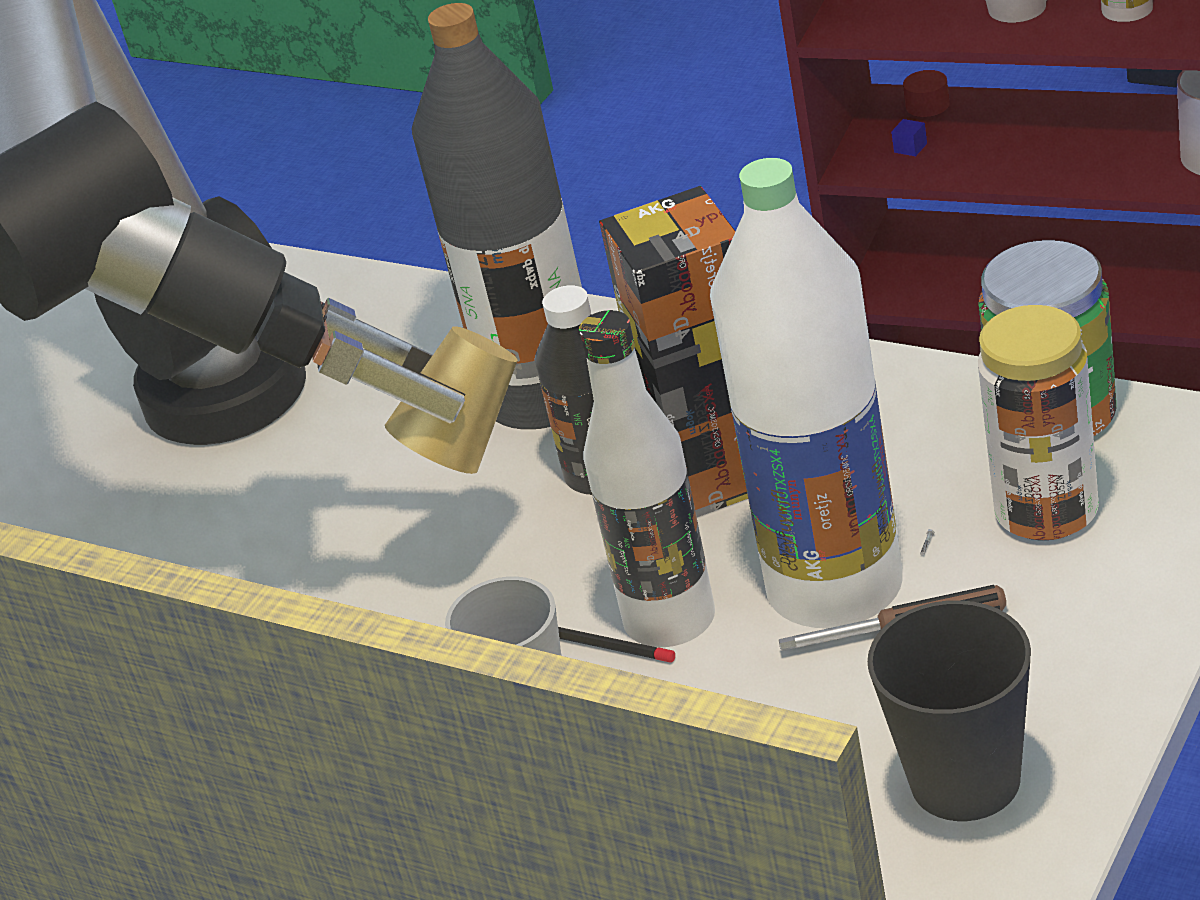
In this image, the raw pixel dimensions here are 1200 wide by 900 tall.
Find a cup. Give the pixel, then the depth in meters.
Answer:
(477,415), 1.589 meters

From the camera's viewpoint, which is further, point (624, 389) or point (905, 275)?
point (905, 275)

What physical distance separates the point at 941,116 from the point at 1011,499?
1.368m

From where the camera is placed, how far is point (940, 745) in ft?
4.564

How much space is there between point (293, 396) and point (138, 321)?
13.2 centimetres

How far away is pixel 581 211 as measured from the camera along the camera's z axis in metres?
3.558

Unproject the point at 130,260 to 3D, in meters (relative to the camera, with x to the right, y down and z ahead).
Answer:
(-0.282, -0.114, 1.521)

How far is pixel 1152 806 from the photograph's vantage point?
145.4 centimetres

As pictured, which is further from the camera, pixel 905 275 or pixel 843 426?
pixel 905 275

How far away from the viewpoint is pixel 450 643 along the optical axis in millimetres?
1080

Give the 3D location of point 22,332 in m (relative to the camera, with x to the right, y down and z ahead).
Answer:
(-0.461, -0.094, 2.024)

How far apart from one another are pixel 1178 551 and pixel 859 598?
0.202 m

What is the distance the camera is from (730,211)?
3489 millimetres

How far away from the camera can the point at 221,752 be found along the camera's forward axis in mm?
1204

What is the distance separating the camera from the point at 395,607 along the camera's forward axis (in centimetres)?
167.7

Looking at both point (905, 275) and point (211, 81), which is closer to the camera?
point (905, 275)

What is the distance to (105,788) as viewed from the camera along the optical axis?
1.281m

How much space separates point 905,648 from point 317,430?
56.9 centimetres
